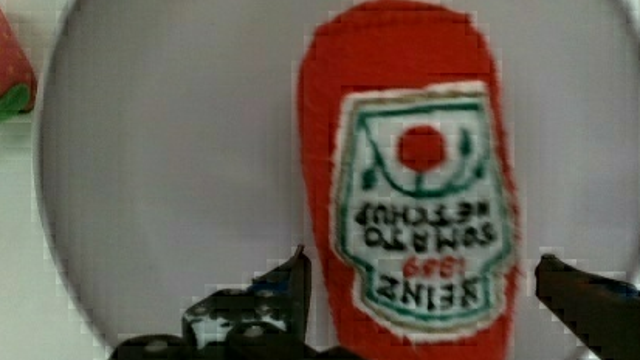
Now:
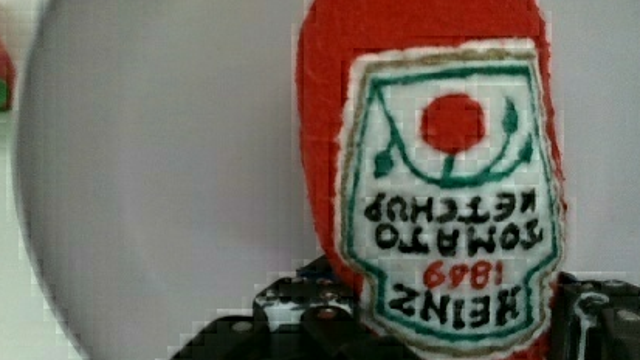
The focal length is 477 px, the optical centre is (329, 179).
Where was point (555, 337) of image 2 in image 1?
moved
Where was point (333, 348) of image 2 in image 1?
on the gripper
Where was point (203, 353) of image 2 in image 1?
on the gripper
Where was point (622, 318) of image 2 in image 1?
on the gripper
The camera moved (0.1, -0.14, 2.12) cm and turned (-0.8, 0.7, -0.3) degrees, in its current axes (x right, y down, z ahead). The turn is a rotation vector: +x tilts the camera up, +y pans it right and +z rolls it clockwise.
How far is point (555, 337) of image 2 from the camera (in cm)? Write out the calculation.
Same point in image 1: it moved, so can't triangulate
Depth by eye ≈ 12.7 cm
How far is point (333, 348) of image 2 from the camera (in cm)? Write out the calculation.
Same point in image 1: it moves with the camera, so can't triangulate
Depth by eye ≈ 9.4 cm
